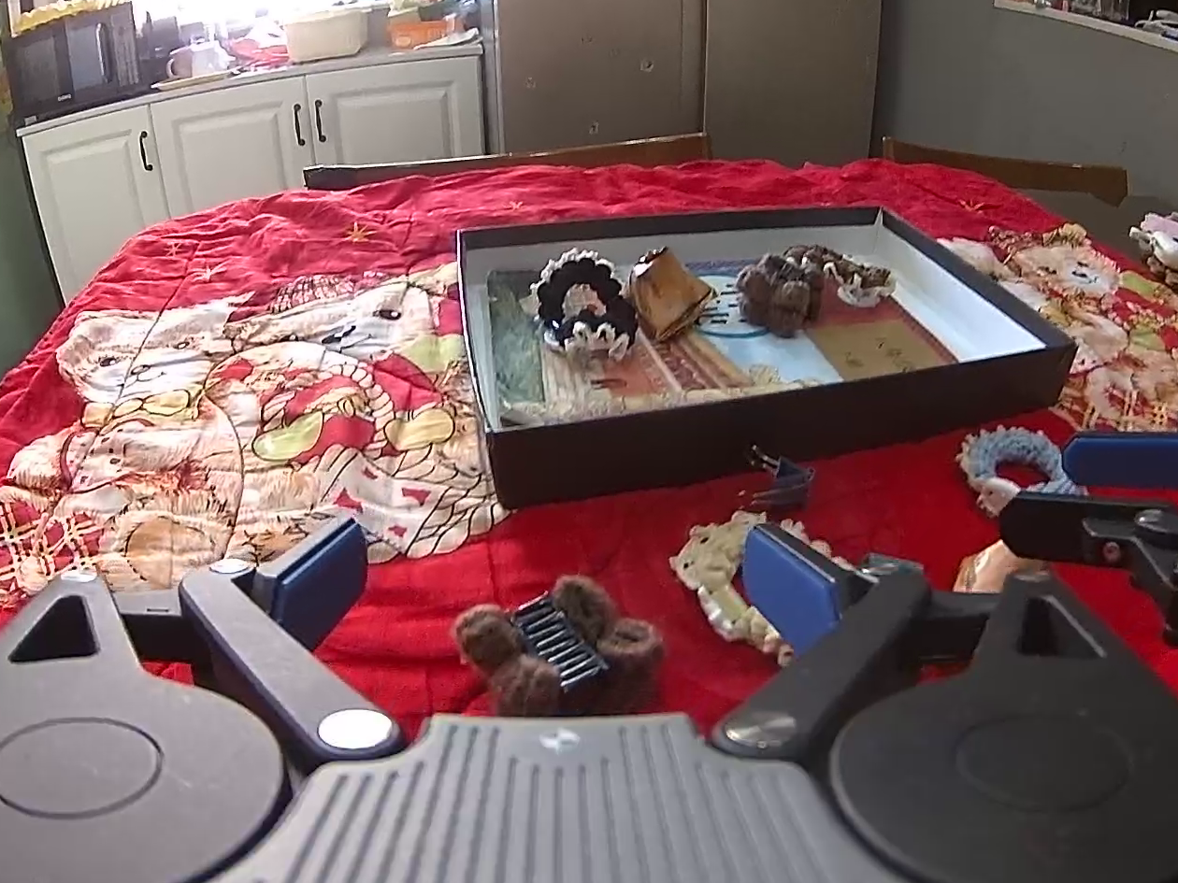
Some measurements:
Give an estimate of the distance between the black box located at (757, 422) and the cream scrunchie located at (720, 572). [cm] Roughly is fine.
7

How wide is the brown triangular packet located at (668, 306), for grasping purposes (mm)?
46

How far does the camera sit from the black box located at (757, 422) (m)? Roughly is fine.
0.28

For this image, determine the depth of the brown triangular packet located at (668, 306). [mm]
381

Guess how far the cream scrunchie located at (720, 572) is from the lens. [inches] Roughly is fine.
9

